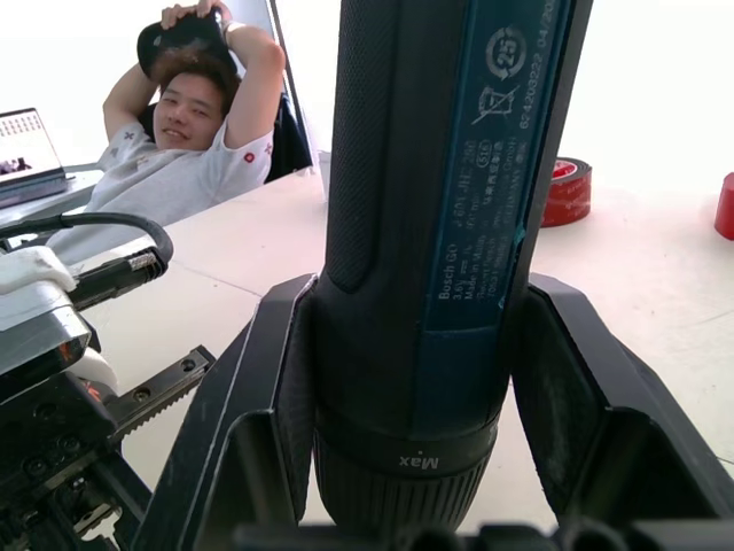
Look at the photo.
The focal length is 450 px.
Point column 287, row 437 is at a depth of 63 millimetres.
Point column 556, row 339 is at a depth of 67 millimetres.
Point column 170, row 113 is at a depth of 939 millimetres.
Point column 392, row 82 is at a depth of 60 millimetres.
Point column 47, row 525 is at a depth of 144 millimetres.
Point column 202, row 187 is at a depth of 914 millimetres.
